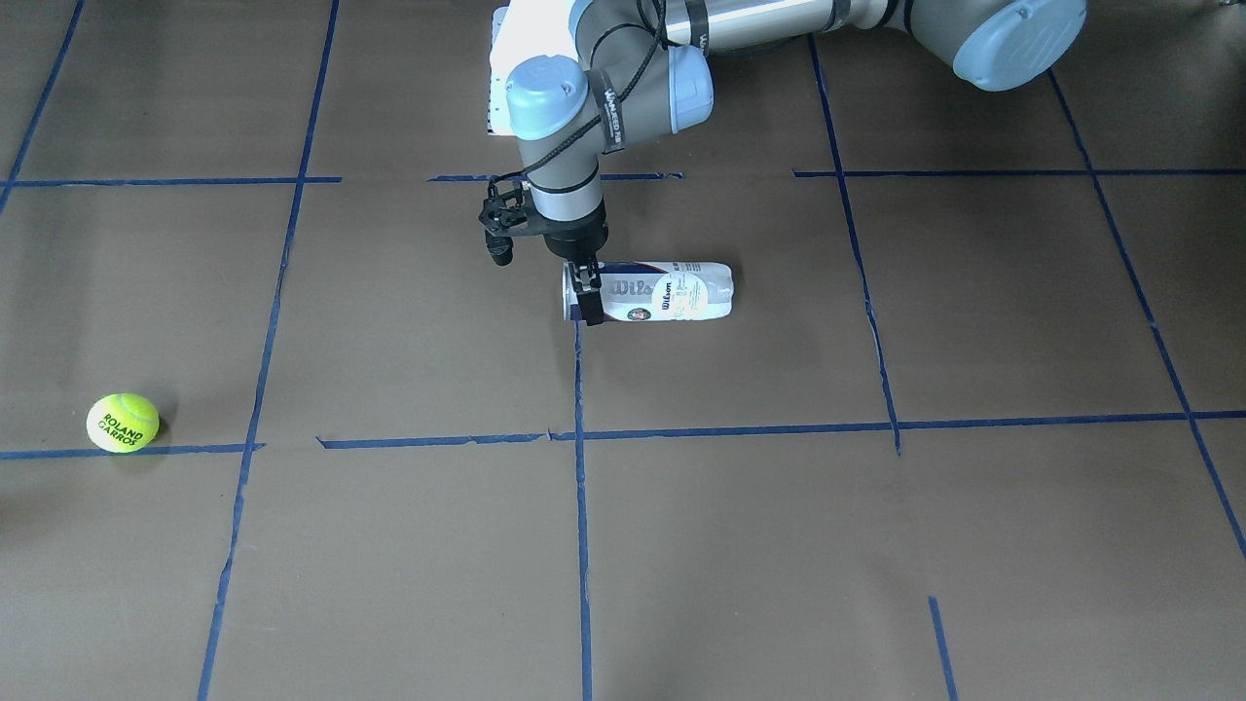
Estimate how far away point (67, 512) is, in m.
0.770
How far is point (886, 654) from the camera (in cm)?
74.7
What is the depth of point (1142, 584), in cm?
78.8
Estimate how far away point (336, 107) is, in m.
1.020
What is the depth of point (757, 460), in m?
0.832
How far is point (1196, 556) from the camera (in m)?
0.809
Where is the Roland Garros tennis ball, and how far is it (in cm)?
(125, 423), 75.9 cm
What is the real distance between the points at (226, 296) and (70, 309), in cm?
19.3
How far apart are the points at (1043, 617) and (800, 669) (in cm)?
29.1
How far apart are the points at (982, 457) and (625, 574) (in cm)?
47.3
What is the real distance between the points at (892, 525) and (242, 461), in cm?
78.2
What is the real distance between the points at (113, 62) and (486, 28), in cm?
57.6
